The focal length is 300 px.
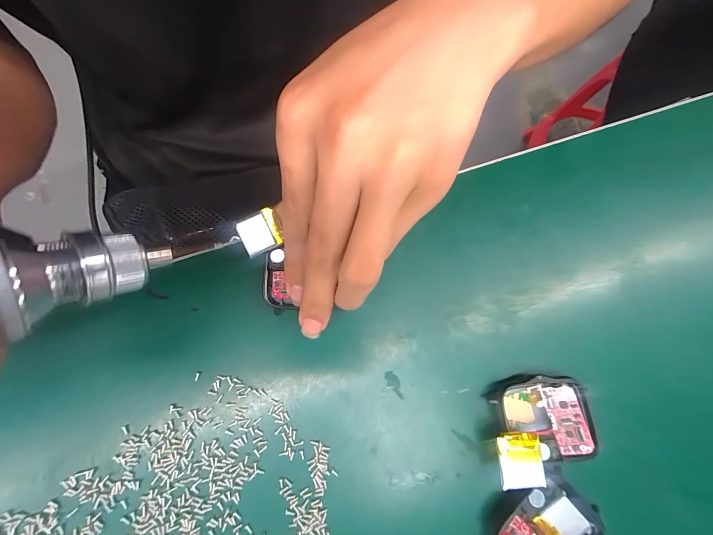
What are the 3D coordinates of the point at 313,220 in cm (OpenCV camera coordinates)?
(-1.7, -1.9, 12.0)

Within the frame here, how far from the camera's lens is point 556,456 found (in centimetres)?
14.1

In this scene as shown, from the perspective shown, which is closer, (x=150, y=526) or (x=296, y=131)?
(x=296, y=131)

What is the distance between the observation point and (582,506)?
0.135 metres

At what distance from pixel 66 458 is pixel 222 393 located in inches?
3.01

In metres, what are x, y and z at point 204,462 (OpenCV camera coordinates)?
(-0.072, 0.093, 0.144)

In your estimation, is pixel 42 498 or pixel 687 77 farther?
pixel 687 77

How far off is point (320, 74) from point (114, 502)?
0.669ft

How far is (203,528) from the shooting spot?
0.137 meters

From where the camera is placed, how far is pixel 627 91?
519 millimetres

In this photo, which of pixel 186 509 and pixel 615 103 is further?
pixel 615 103

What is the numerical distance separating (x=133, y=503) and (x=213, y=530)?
0.130 ft

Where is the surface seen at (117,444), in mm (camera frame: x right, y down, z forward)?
(-115, 85, 145)

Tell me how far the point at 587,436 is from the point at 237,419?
16.7cm

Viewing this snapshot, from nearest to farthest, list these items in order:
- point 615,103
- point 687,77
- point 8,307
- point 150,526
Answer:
point 8,307
point 150,526
point 687,77
point 615,103

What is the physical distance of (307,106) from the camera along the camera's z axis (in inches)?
4.02

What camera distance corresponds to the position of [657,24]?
491 millimetres

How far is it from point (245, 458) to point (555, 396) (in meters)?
0.154

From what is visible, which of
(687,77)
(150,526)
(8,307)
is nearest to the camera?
(8,307)

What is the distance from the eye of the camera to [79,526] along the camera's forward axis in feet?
0.448

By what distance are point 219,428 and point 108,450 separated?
53 mm

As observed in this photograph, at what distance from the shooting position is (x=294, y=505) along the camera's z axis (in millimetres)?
140

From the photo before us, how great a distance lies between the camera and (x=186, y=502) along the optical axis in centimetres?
14.0
